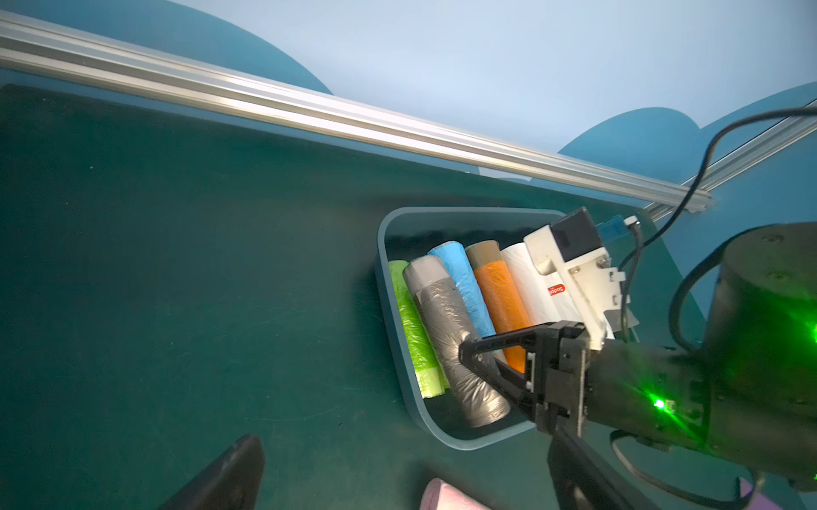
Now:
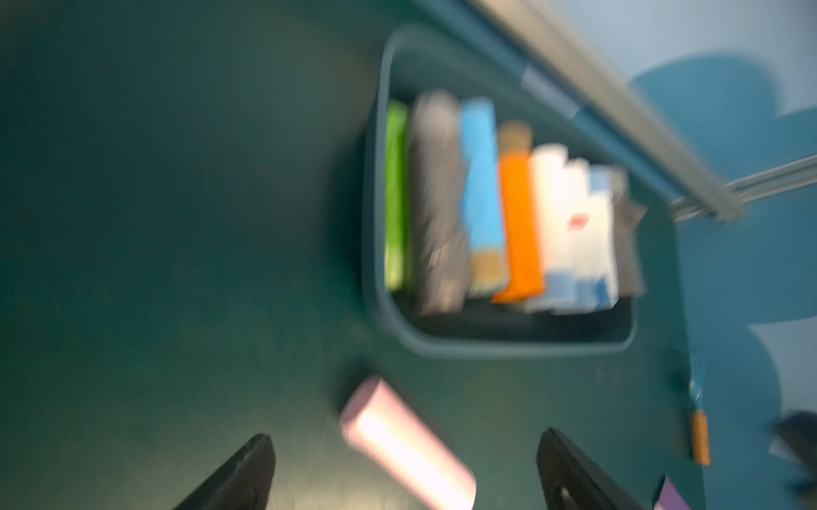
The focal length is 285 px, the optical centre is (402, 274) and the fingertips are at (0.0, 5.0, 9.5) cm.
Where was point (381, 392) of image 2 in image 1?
[445, 494]
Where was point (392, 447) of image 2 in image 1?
out of view
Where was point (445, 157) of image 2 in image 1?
[441, 294]
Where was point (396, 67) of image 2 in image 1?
[386, 232]
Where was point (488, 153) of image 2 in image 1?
[466, 274]
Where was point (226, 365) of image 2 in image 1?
[322, 503]
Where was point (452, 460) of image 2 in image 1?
out of view
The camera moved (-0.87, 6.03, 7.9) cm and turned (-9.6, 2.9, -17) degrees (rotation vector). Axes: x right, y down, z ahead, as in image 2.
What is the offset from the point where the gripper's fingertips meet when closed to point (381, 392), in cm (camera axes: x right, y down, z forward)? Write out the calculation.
Match in image 1: (445, 494)
Lens distortion: small, but non-square pixels can throw off triangulation
Estimated depth: about 21.6 cm
Right of the camera: about -1.6 cm
Down from the camera: about 8.3 cm
From the fingertips = (right, down, depth) - fingertips = (-1.6, 8.3, 21.6) - (0.0, 5.0, 9.5) = (-1.6, 3.3, 12.1) cm
Would the fingertips close on that exact spot? no
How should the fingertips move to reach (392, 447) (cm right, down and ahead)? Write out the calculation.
Match in image 1: out of view, so can't triangulate
Estimated depth: about 21.2 cm
Right of the camera: about -0.7 cm
Down from the camera: about 12.0 cm
From the fingertips = (right, down, depth) - fingertips = (-0.7, 12.0, 21.2) - (0.0, 5.0, 9.5) = (-0.7, 7.0, 11.7) cm
Would the fingertips close on that exact spot? no
